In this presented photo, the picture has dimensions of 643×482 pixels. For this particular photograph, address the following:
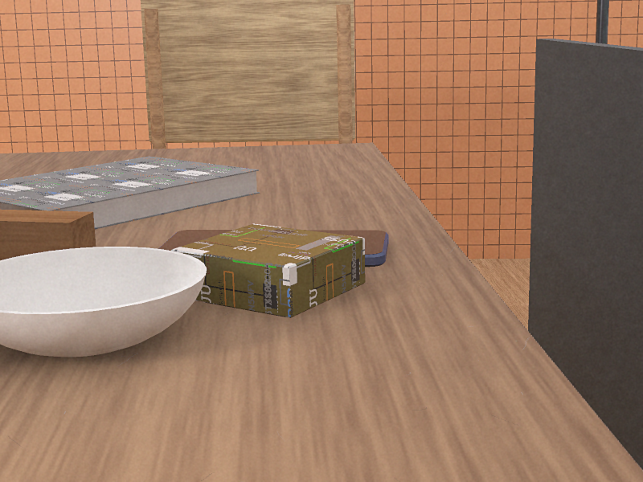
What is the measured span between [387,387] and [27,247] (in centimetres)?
30.0

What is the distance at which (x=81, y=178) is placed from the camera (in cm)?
85.2

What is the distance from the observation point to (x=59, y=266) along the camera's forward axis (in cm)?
54.6

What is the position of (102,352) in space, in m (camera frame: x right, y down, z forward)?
(-0.103, 0.052, 0.466)

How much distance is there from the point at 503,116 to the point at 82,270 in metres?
2.721

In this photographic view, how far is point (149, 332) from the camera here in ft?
1.523

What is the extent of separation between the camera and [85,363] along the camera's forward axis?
0.466 meters

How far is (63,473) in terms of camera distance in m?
0.355

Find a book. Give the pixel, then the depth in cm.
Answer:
[129, 189], 79.7 cm

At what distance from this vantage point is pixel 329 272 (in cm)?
55.3

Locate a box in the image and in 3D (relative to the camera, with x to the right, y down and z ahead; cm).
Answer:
(277, 268), at (-2.3, 1.5, 52.4)

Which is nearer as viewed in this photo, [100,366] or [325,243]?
[100,366]

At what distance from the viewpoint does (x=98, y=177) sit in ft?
2.817

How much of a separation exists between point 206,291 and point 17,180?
1.199ft

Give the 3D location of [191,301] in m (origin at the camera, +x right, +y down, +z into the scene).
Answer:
(-0.063, 0.030, 0.482)

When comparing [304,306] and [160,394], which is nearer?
[160,394]

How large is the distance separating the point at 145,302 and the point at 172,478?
11.6 cm

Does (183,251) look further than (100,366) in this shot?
Yes

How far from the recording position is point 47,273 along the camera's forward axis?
54.1cm
